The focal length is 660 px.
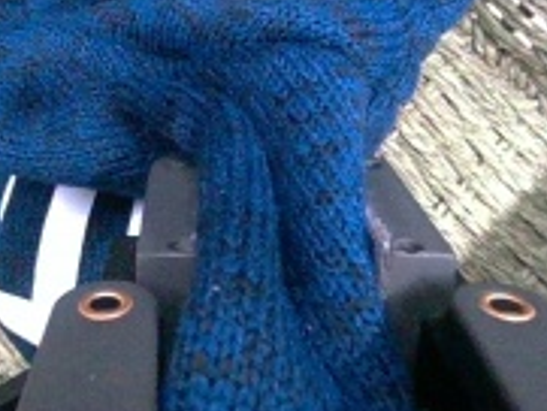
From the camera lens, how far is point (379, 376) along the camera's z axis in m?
0.077

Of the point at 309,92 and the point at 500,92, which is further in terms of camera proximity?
the point at 500,92

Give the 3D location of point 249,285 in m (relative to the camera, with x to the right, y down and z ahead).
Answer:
(-0.003, 0.009, 0.076)

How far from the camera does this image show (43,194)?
0.359ft

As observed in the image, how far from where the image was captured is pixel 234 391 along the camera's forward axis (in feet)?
0.219

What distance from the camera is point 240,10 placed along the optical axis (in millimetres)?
91

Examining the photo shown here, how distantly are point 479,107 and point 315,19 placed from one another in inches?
4.86

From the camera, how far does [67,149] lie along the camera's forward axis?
101mm

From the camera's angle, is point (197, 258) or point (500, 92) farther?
point (500, 92)

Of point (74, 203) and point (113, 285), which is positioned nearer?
point (113, 285)

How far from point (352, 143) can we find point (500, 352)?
3.1cm

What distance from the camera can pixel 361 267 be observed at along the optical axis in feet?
0.262

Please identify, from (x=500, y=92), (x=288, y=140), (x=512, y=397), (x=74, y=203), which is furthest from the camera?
(x=500, y=92)

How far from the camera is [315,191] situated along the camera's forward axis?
82 millimetres

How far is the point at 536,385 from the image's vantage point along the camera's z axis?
64 mm

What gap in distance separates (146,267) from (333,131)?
29 millimetres

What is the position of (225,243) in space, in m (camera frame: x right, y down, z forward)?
(-0.006, 0.004, 0.079)

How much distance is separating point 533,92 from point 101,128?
0.146 metres

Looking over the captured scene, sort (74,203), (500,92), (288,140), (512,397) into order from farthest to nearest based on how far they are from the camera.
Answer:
(500,92) → (74,203) → (288,140) → (512,397)

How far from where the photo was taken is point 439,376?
76 millimetres

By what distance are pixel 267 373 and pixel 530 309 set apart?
0.030m

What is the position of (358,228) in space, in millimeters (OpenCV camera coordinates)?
(10, 3, 82)
